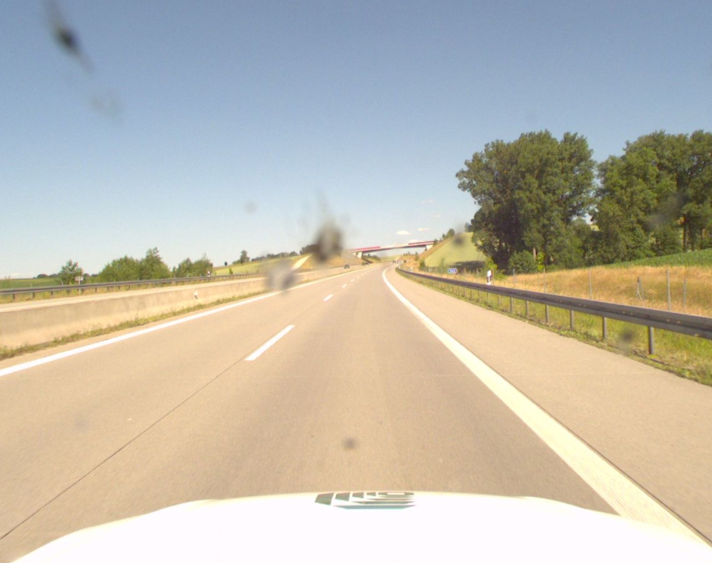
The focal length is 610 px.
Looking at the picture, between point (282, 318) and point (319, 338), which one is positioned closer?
point (319, 338)

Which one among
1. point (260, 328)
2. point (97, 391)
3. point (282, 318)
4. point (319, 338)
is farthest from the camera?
point (282, 318)

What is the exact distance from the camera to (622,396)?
6958mm

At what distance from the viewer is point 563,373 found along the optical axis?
28.0 ft

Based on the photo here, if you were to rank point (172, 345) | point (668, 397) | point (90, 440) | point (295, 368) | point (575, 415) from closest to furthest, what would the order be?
point (90, 440) < point (575, 415) < point (668, 397) < point (295, 368) < point (172, 345)

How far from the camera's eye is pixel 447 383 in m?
7.86

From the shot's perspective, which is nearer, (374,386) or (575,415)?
(575,415)

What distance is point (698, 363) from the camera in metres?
9.19

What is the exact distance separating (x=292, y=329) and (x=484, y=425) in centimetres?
953

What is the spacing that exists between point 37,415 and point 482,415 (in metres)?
4.69

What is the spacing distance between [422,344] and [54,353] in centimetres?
690

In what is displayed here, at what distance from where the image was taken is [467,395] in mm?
7207

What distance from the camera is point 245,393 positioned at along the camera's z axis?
7532mm

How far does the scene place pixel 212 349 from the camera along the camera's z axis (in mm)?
11402

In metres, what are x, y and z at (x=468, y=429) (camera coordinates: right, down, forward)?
(1.04, 1.36, 5.72)

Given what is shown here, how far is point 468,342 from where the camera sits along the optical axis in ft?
39.6

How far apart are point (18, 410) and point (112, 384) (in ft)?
4.98

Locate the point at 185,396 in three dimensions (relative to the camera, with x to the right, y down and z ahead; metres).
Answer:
(-2.04, 1.35, 7.30)

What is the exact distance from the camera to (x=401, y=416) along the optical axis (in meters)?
6.18

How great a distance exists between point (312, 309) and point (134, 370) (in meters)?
13.1

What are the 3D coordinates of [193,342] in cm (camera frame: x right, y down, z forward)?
(-341, 125, 1274)

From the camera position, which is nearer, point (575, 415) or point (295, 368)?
point (575, 415)

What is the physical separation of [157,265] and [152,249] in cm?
1068
